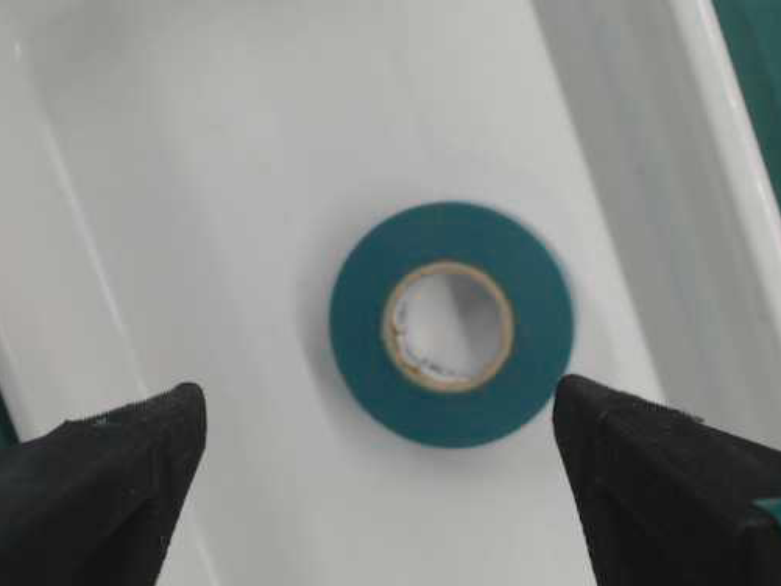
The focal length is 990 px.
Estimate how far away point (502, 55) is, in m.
0.286
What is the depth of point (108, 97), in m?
0.318
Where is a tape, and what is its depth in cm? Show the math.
Location: (451, 420)
Edge pixels: (452, 201), (452, 448)
Size in the image = 448 - 201 = 247 px
Real size: about 6.9 cm
Distance = focal length * real size / size in the image = 990 * 6.9 / 247 = 27.7 cm
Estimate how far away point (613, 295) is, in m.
0.289
